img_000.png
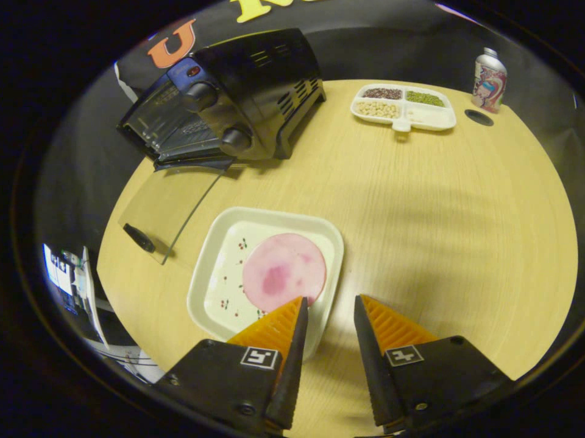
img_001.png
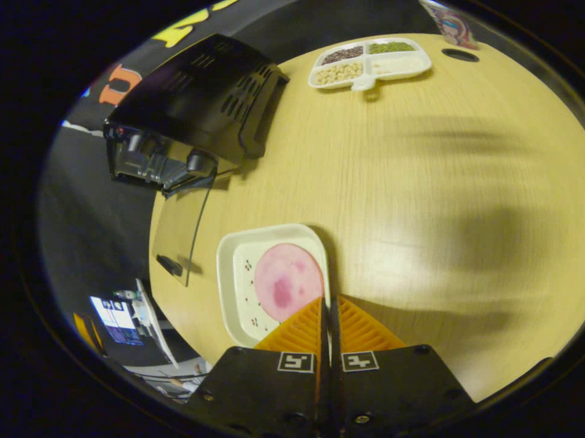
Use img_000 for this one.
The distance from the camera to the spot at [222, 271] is 7.5 inches.
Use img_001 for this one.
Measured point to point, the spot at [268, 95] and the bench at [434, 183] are 9.9 inches apart.
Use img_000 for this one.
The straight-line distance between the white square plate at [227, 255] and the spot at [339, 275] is 4.8 inches.
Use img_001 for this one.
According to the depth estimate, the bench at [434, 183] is 4.3 inches from the camera.
